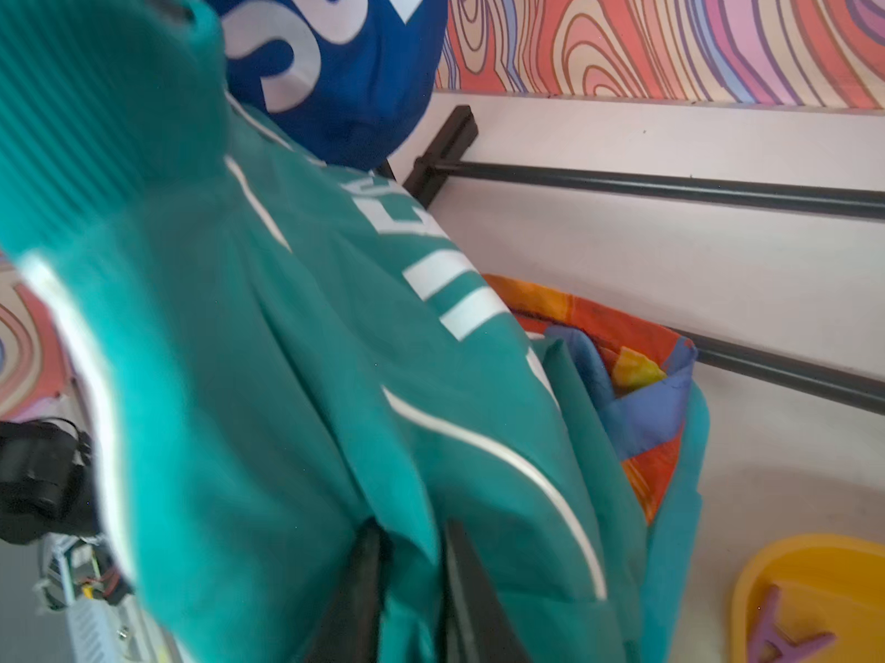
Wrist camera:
<question>To line the hand up with the clothespin @ (766, 621), how far left or right, and how far up or down? [cm] Use a full sentence.</question>
<answer>Centering the claw on the clothespin @ (766, 621) means moving it 20.5 centimeters right and 14.7 centimeters down.</answer>
<question>how far forward along the gripper's pointing direction is the clothespin @ (766, 621) relative to the finger tips
[cm] Use a full sentence.</question>
<answer>The axial distance from the jaws to the clothespin @ (766, 621) is 6.1 centimeters.</answer>
